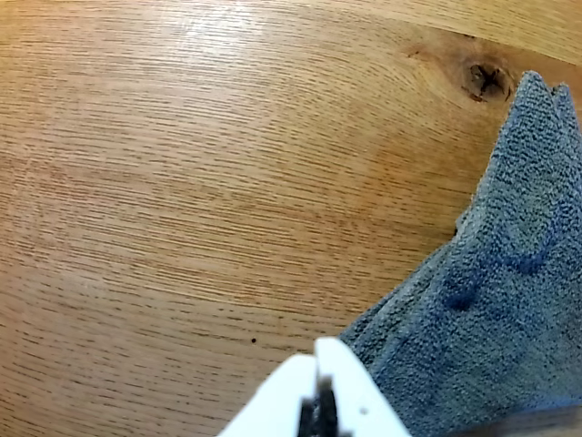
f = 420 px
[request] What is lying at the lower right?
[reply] It is a folded blue-grey cloth.
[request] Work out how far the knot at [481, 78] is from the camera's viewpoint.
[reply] 16.0cm
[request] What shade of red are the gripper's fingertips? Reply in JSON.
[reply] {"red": false, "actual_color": "white"}
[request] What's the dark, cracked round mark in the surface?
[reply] A knot in the wood
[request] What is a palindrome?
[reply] A palindrome is a word or phrase that reads the same forwards and backwards, such as "level".
